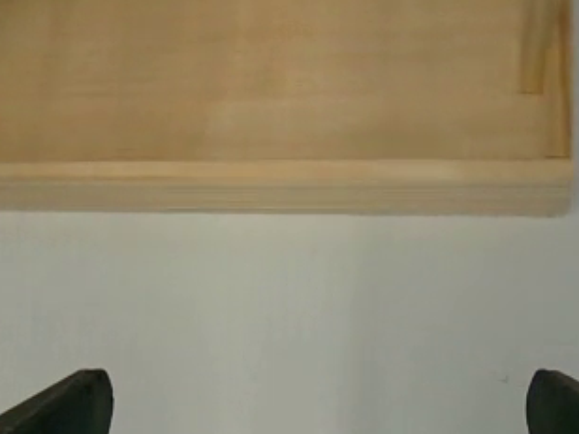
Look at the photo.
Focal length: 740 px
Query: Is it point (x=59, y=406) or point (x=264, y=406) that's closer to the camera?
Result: point (x=59, y=406)
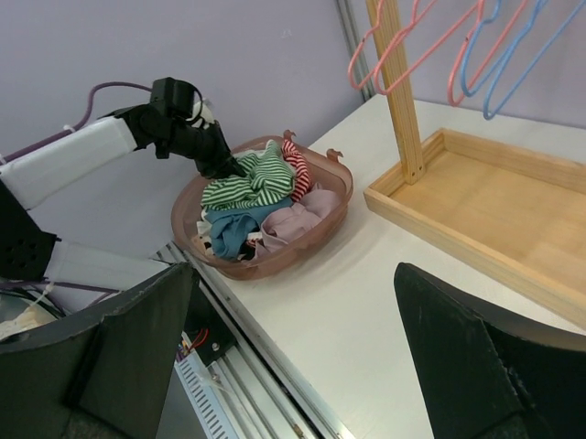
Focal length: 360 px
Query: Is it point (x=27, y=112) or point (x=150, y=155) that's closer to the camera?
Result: point (x=27, y=112)
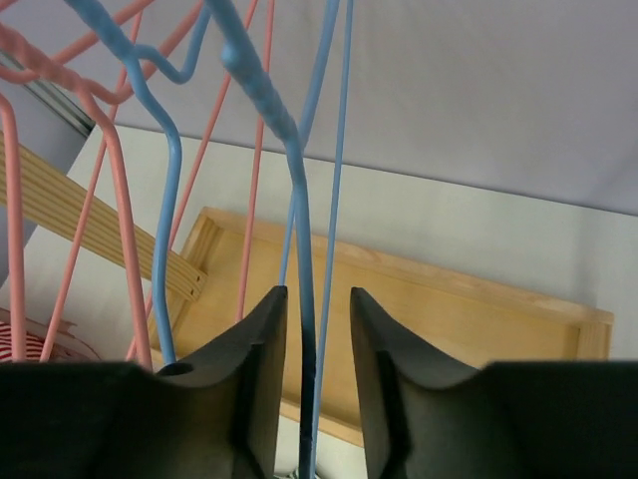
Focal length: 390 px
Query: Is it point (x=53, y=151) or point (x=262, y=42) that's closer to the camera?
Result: point (x=262, y=42)
